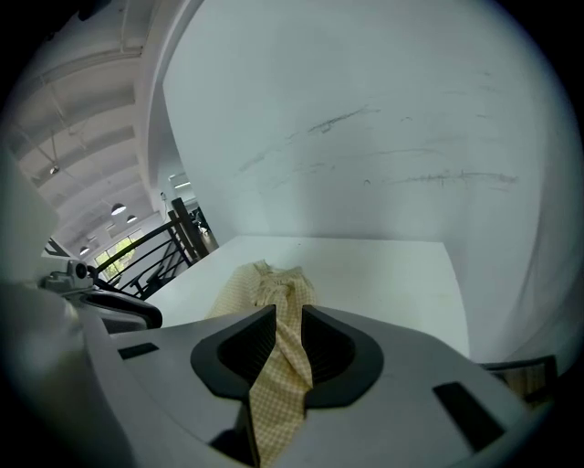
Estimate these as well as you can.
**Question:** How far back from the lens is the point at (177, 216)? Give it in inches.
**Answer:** 69.2 in from the camera.

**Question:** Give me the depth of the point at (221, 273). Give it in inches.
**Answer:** The point at (221, 273) sits about 16.5 in away.

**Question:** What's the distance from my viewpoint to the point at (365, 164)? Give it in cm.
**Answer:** About 25.0 cm.

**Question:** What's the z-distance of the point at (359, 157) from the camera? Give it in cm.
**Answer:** About 24.9 cm.

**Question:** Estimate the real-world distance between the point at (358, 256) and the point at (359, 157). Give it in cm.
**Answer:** Looks like 21.6 cm.

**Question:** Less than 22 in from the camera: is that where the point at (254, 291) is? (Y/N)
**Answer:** Y

